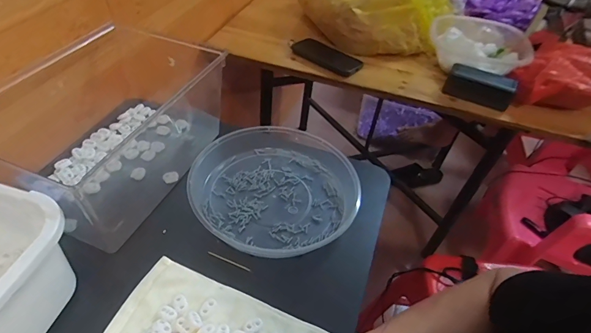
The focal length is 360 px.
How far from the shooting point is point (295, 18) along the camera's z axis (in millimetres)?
1016

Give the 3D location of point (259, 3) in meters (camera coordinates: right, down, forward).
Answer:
(-0.105, -0.453, 1.039)

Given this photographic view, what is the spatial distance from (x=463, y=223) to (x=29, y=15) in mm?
1344

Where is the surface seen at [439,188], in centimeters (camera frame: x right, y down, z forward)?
(65.9, 10.4, 170.3)

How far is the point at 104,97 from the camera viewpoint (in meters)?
0.612

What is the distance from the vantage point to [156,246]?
1.504ft

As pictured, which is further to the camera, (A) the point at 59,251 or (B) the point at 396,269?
(B) the point at 396,269

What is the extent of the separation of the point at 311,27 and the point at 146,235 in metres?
0.745

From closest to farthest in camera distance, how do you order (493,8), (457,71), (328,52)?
1. (457,71)
2. (328,52)
3. (493,8)

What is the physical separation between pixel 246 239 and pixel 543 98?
2.273 ft

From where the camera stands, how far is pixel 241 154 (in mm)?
582

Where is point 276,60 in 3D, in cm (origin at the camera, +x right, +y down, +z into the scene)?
(-4.7, -24.8, 87.3)

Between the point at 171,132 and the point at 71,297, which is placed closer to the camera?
the point at 71,297

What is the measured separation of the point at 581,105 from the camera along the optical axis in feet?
2.631

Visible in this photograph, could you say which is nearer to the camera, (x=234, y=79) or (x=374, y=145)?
(x=234, y=79)

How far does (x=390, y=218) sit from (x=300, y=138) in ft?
3.450

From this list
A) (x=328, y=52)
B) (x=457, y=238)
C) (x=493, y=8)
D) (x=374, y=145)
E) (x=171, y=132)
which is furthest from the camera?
(x=374, y=145)

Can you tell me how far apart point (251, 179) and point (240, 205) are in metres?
0.056

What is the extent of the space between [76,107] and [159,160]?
0.160m

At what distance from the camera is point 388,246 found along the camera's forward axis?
4.591 feet

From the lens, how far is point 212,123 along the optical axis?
618 mm

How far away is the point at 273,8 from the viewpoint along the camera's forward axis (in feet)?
3.399

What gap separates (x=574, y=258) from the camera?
106.9cm
